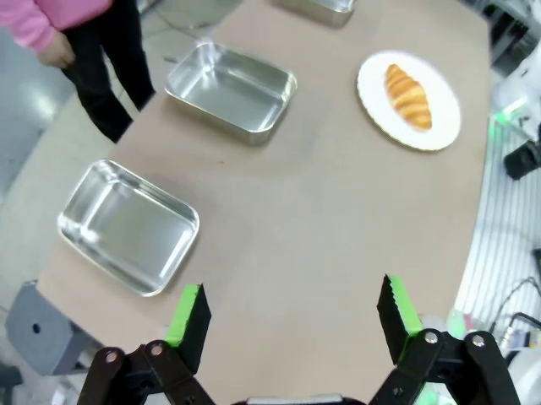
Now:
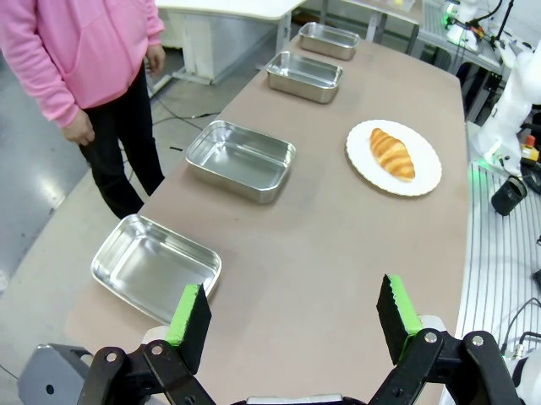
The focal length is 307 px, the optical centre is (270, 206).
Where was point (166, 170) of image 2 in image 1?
[158, 85]
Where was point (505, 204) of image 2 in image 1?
[518, 169]
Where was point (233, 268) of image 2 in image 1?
[214, 221]
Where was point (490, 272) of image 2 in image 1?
[492, 239]
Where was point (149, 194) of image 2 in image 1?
[139, 110]
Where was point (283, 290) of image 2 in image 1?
[269, 249]
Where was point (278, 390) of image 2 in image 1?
[256, 360]
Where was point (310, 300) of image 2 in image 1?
[299, 263]
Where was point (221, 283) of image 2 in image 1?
[200, 238]
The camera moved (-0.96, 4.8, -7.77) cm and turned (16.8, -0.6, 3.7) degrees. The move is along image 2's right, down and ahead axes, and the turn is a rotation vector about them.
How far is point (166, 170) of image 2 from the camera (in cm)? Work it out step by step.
In image 1: (158, 85)
Lens distortion: too large to triangulate
Estimated depth ≈ 172.2 cm
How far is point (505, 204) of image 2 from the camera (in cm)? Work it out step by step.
In image 1: (518, 169)
Lens distortion: too large to triangulate
Estimated depth ≈ 71.6 cm
